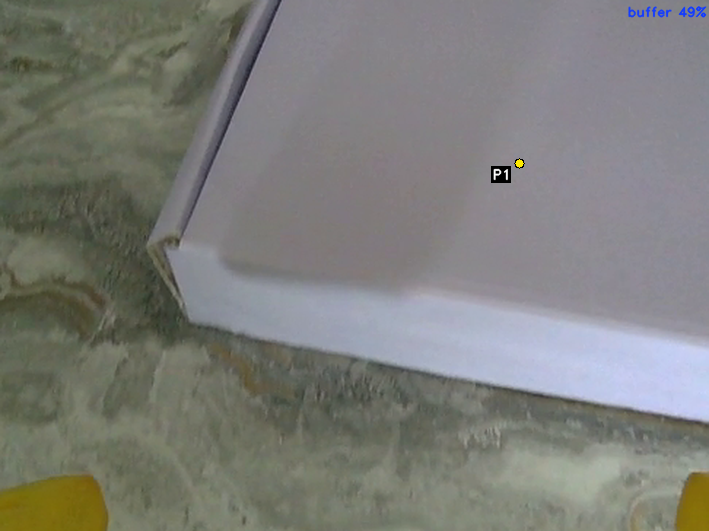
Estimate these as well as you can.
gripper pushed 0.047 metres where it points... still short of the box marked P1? Yes
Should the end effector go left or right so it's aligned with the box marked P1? Right
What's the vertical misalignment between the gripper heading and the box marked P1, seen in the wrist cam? Up by 0.037 metres
